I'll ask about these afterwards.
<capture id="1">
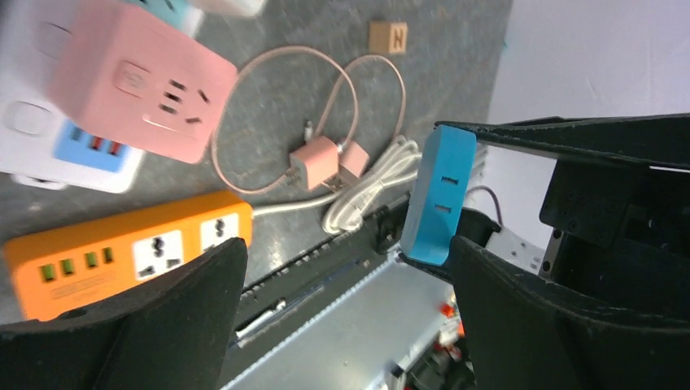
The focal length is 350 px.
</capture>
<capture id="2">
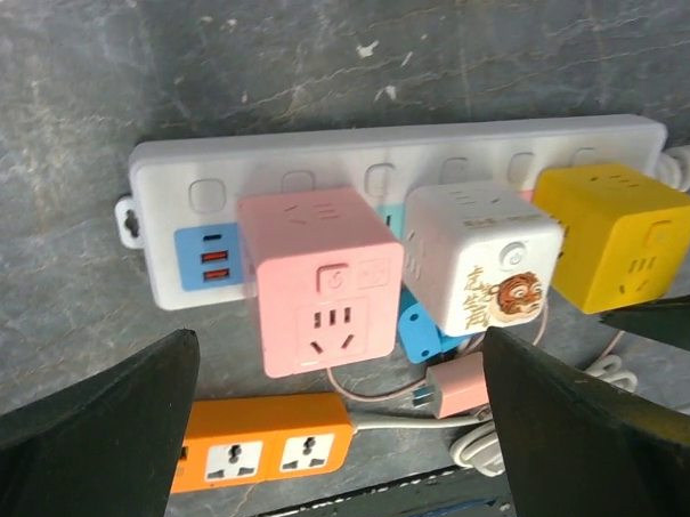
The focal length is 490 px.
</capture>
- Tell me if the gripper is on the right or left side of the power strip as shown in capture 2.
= right
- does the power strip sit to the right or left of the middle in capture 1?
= left
